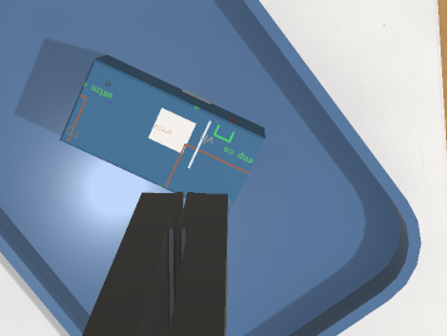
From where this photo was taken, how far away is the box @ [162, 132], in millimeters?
221 millimeters
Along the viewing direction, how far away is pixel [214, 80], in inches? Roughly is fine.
9 inches
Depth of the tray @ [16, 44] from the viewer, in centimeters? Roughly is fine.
24 centimeters
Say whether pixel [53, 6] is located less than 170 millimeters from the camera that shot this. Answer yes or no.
No
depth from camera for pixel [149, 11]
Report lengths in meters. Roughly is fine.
0.23 meters
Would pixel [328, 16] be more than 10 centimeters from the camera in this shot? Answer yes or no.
Yes
